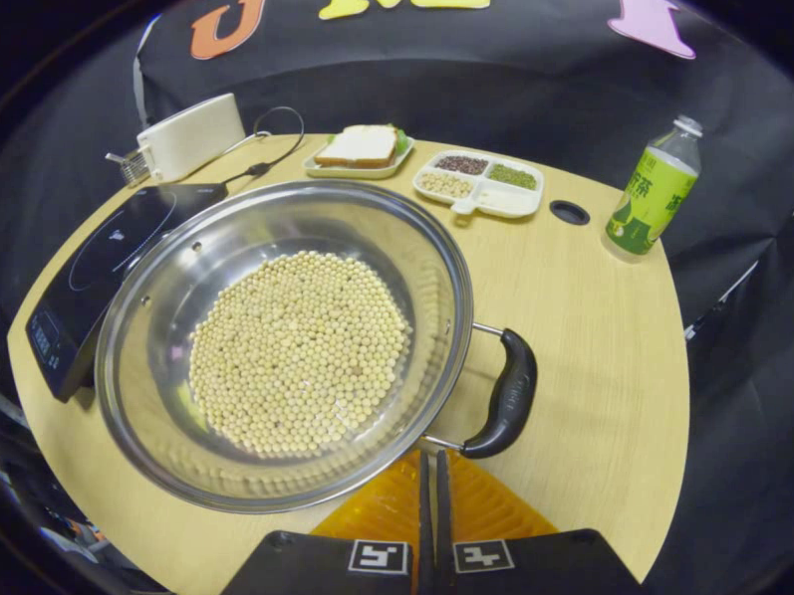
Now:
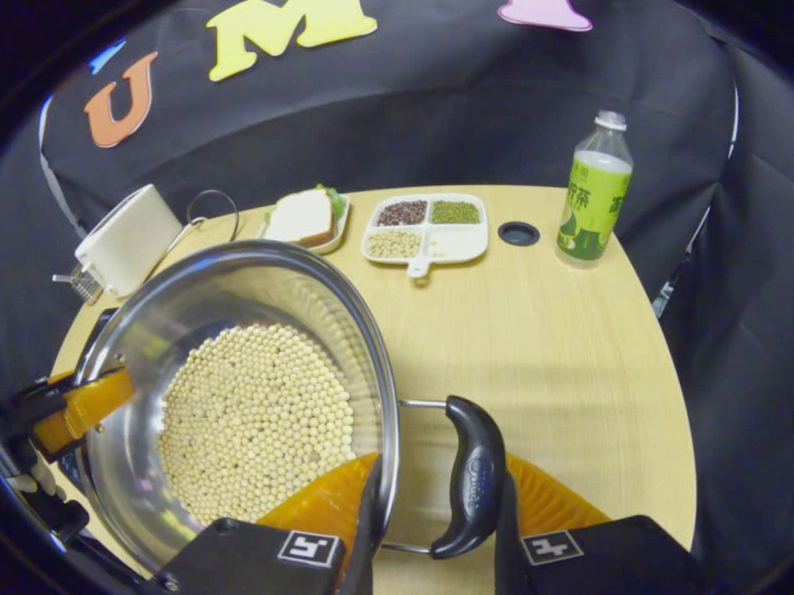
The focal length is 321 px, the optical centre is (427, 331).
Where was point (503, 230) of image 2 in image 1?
[555, 205]
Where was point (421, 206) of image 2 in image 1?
[482, 164]
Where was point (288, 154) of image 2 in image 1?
[369, 94]
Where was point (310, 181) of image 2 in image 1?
[382, 119]
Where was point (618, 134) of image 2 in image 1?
[692, 139]
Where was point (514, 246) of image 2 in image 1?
[562, 221]
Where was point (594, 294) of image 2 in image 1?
[629, 285]
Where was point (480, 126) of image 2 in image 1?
[561, 115]
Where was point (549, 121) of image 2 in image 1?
[628, 129]
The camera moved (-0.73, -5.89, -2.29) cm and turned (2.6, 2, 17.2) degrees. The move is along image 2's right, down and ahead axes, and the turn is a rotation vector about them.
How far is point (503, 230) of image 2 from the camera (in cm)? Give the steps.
In image 1: (555, 205)
Lens distortion: too large to triangulate
Depth ≈ 41.8 cm
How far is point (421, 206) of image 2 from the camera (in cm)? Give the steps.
In image 1: (482, 164)
Lens distortion: too large to triangulate
Depth ≈ 44.9 cm
